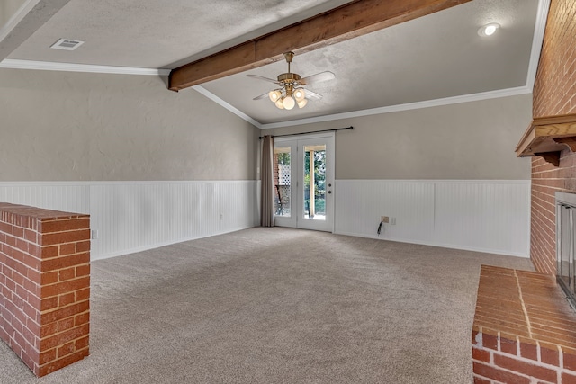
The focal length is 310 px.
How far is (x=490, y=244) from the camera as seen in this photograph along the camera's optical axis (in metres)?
4.68

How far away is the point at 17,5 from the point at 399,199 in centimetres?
537

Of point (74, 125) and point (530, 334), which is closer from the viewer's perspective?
point (530, 334)

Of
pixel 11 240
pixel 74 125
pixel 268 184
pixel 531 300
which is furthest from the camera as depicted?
pixel 268 184

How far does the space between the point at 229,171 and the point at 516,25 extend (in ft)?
16.3

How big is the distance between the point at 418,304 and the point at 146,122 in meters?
4.51

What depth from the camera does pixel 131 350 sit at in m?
2.00

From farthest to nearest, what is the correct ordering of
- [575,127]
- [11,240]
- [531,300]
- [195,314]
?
[195,314], [11,240], [531,300], [575,127]

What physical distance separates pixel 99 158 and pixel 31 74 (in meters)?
1.23

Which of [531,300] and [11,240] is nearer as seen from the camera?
[531,300]

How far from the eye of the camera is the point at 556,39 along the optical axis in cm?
251

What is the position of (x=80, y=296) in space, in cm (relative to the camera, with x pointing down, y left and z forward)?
(63, 126, 186)

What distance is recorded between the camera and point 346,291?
304cm

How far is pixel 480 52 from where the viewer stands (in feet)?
12.3

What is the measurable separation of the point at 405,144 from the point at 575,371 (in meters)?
4.60

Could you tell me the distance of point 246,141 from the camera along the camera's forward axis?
6785mm

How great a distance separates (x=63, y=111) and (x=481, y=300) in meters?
4.89

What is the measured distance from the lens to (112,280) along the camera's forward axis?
338 cm

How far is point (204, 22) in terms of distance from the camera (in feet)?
10.6

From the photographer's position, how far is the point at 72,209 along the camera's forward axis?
410cm

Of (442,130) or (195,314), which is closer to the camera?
(195,314)

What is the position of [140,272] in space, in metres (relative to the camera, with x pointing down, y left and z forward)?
(0.96, 1.76, 3.69)

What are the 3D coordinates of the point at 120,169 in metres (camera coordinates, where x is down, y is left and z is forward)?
(-0.33, 2.50, 4.58)
